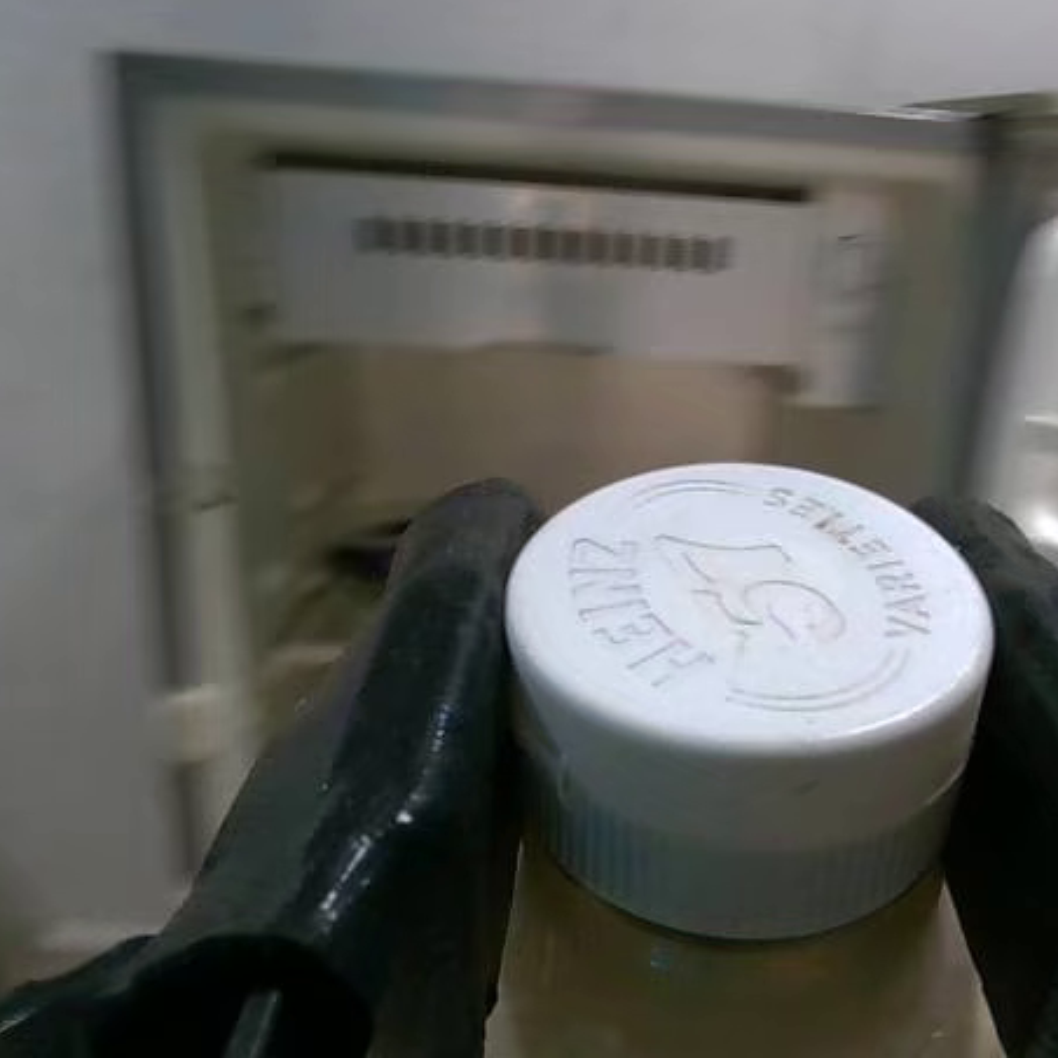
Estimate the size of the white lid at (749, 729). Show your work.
Real size ≈ 3.9 cm
Opposite edges: (749, 464), (749, 935)
Size in the image = 935 − 464 = 471 px
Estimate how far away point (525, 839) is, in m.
0.071
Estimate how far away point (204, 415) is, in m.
0.525
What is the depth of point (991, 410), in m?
0.449
